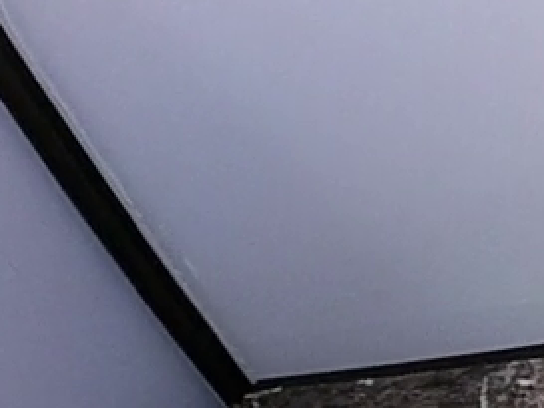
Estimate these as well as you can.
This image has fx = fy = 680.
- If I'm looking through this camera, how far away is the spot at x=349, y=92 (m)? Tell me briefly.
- Roughly 0.531 meters from the viewpoint.
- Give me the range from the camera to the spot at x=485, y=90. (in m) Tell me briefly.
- 0.486 meters.
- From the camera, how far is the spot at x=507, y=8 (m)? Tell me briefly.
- I'd say 0.445 meters.
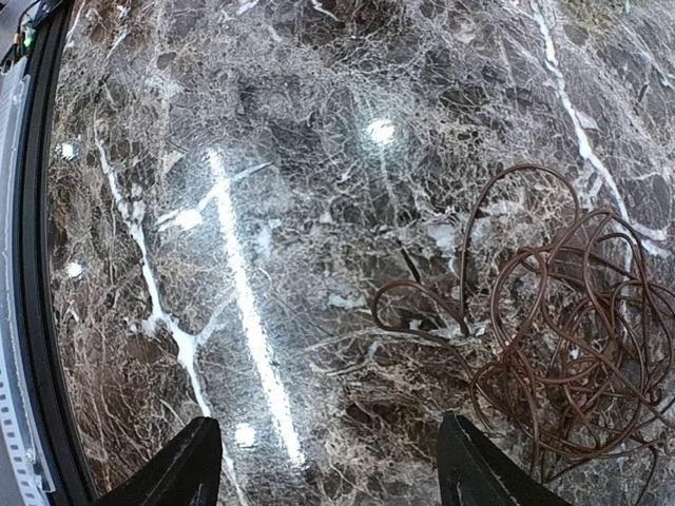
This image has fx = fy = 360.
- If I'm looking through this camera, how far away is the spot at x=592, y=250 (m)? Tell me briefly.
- Roughly 0.129 meters from the viewpoint.
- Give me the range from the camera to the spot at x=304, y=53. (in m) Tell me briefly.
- 0.179 meters.
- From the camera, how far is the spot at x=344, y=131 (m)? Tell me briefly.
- I'd say 0.165 meters.
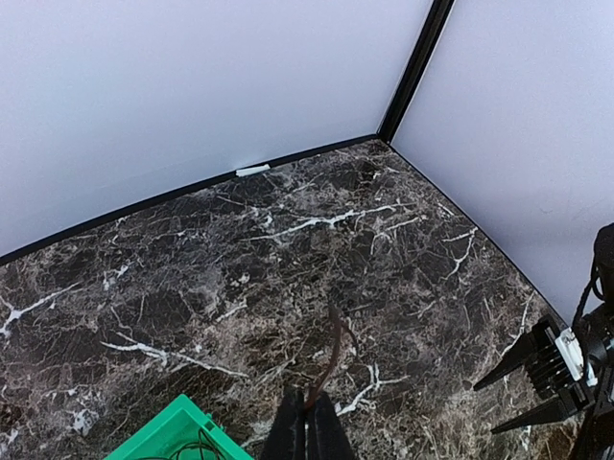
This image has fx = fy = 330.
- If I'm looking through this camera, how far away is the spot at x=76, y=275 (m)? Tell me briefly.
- Roughly 0.352 meters from the viewpoint.
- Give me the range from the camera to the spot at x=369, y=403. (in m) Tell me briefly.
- 0.335 meters.
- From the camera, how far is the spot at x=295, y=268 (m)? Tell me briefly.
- I'd say 0.438 meters.
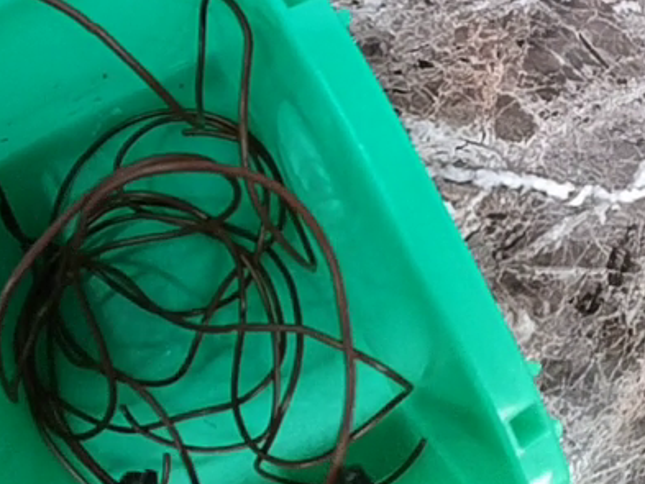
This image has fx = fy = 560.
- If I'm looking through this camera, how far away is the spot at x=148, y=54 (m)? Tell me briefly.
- Roughly 0.131 meters from the viewpoint.
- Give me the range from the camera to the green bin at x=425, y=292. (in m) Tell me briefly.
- 0.095 meters.
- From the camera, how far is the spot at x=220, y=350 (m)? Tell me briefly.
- I'd say 0.162 meters.
